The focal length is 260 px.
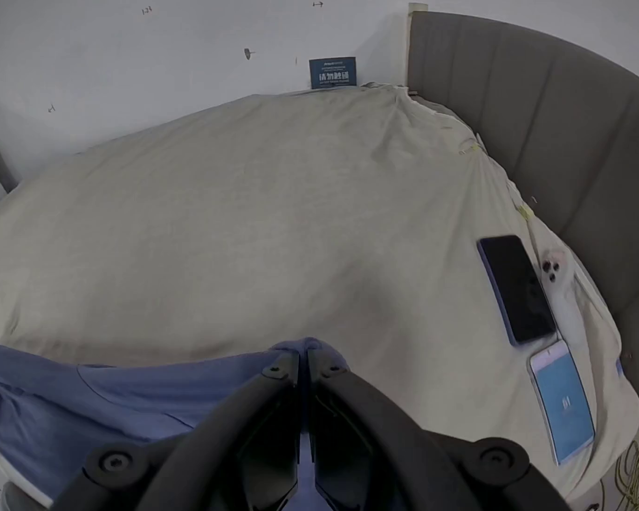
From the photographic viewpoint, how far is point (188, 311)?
31.9 centimetres

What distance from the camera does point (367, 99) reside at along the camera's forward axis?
0.711 metres

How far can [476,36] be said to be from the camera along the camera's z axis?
1.236 feet

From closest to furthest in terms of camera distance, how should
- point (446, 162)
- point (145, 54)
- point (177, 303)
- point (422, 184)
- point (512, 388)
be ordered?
point (512, 388) → point (177, 303) → point (422, 184) → point (446, 162) → point (145, 54)

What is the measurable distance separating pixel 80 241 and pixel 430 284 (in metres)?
0.662

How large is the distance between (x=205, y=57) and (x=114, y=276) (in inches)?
33.17

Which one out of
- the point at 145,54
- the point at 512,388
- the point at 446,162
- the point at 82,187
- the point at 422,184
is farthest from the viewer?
the point at 145,54

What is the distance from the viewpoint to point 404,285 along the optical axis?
1.054 ft

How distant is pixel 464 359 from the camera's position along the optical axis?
0.849 ft

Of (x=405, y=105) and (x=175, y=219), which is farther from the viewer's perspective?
(x=405, y=105)

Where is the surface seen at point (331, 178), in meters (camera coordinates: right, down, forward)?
(0.021, -0.136, 0.458)

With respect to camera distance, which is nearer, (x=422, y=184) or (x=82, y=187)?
(x=422, y=184)

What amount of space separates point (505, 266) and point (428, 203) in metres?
0.156

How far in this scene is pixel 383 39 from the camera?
74.9cm

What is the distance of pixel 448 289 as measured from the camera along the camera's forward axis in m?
0.311

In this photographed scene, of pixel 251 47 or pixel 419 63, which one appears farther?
pixel 251 47

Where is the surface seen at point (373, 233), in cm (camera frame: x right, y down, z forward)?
(7.7, -3.2, 37.3)

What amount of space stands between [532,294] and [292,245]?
34.8 cm

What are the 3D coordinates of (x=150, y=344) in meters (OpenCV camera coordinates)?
(-0.220, 0.121, 0.291)

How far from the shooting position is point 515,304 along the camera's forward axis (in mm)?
280

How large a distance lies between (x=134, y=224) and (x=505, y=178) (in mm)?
700

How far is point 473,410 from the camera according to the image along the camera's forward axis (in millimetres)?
223

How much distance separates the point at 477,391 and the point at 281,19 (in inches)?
43.04
